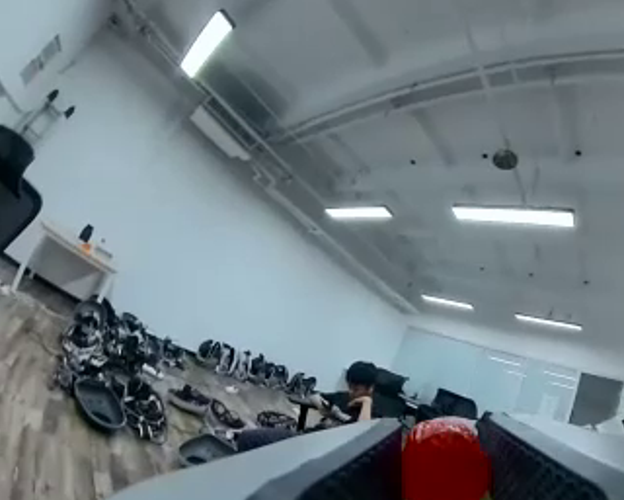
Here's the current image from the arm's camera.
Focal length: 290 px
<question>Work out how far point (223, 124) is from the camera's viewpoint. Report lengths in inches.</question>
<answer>around 164.0 inches</answer>
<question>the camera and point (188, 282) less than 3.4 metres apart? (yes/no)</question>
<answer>no</answer>
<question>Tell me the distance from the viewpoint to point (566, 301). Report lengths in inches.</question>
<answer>around 166.4 inches</answer>
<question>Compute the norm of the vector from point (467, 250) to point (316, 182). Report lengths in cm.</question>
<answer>around 305.0 centimetres</answer>
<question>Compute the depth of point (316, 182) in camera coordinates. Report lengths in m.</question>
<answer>around 5.158 metres</answer>
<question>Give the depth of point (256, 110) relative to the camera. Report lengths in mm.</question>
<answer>around 4354 millimetres</answer>
